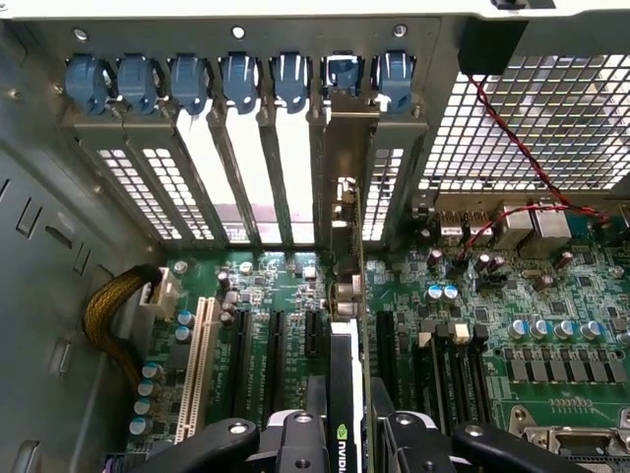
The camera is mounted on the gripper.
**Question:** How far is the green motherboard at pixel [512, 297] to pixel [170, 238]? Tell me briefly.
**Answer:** Pixel [170, 238] lies at a distance from the green motherboard at pixel [512, 297] of about 21.1 cm.

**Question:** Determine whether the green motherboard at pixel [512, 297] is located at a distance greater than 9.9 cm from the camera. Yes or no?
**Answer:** yes

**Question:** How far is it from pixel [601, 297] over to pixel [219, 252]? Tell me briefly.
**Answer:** The direct distance between pixel [601, 297] and pixel [219, 252] works out to 23.6 cm.

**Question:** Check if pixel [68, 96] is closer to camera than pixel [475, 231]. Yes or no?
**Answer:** yes

